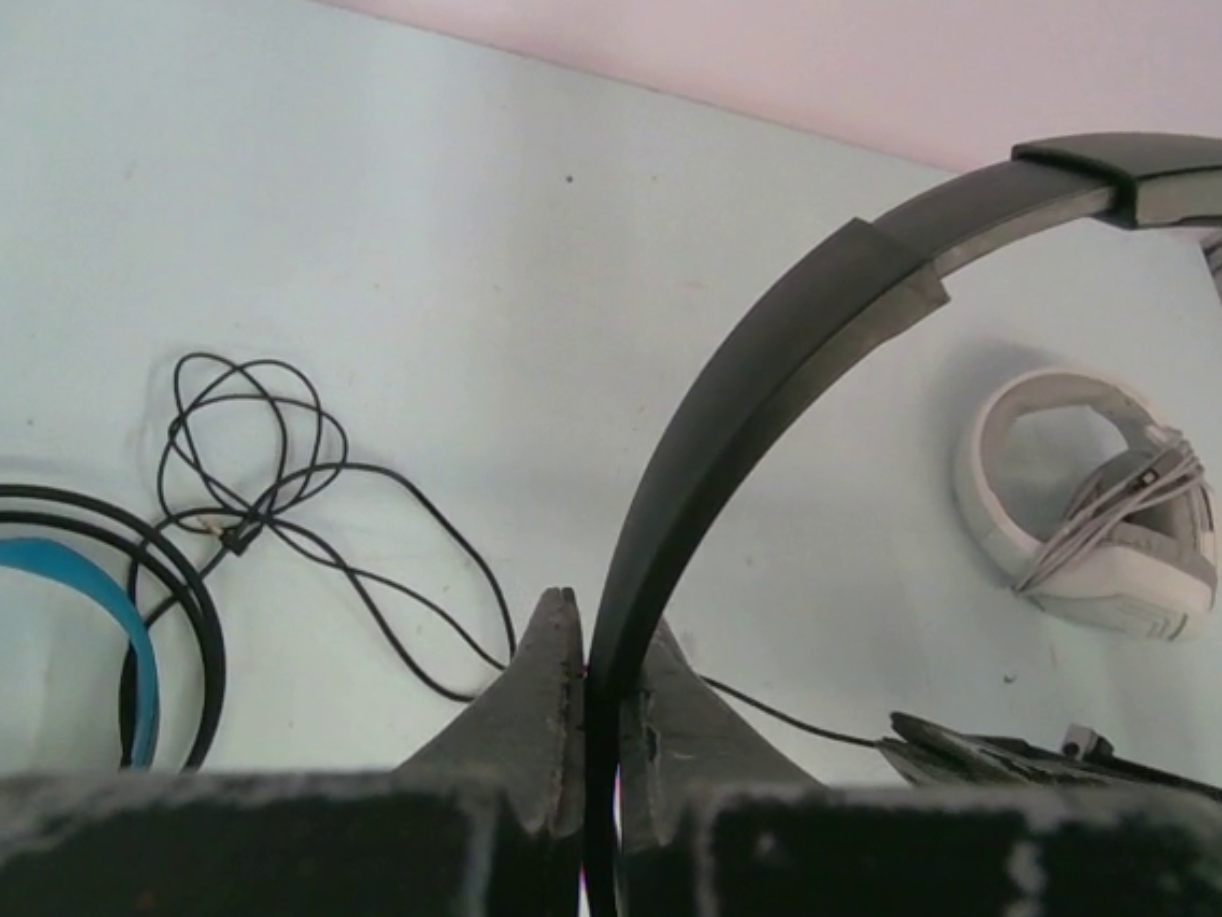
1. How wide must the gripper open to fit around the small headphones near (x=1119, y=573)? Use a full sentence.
The real width of the small headphones near (x=1119, y=573) is roughly 19.6 cm.
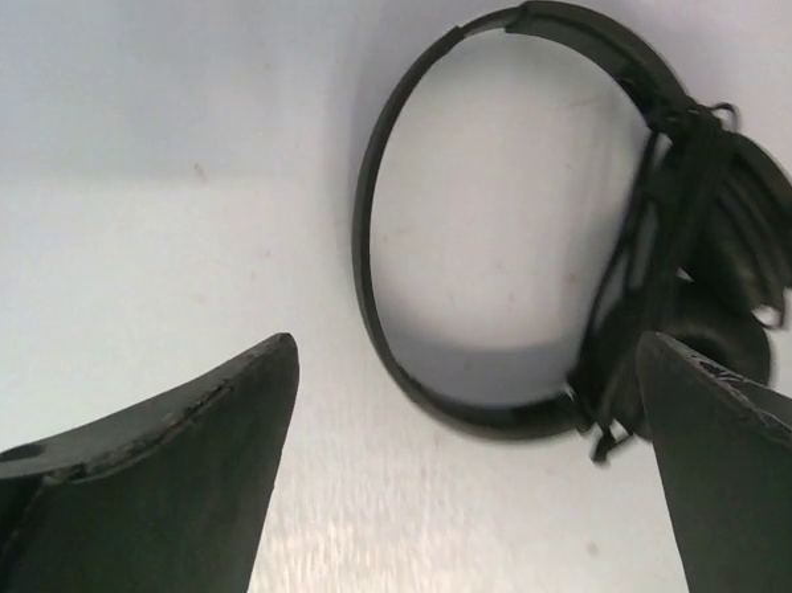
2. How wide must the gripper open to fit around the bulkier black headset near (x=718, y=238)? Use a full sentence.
The real width of the bulkier black headset near (x=718, y=238) is roughly 16.7 cm.
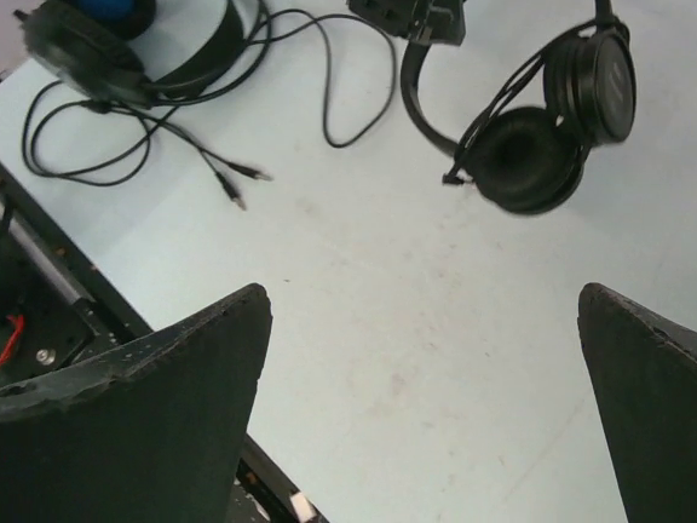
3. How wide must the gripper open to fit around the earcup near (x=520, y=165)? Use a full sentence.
The real width of the earcup near (x=520, y=165) is roughly 6.4 cm.
